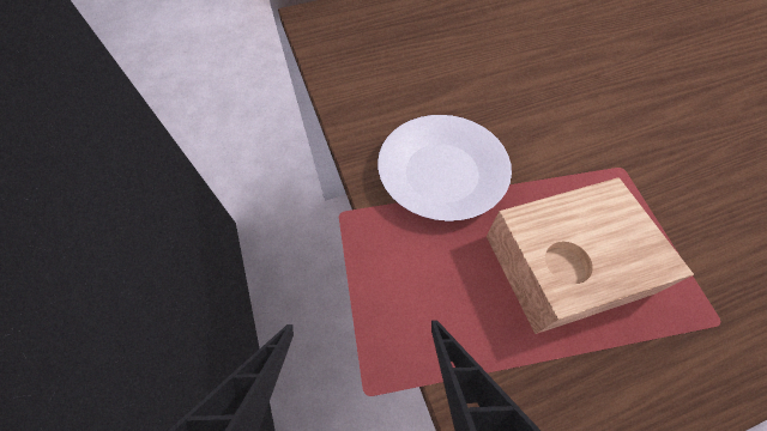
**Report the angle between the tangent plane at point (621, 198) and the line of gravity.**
90 deg

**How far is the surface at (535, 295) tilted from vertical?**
0 deg

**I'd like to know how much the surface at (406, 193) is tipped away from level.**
28 deg

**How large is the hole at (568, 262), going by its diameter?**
4.4 cm

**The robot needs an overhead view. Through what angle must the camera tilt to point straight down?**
30 deg

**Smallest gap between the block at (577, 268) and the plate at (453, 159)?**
1.9 cm

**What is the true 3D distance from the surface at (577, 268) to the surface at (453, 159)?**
20.3 cm

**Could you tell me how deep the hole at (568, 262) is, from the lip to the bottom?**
1.5 cm

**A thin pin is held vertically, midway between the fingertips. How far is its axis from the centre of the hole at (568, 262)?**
21.2 cm

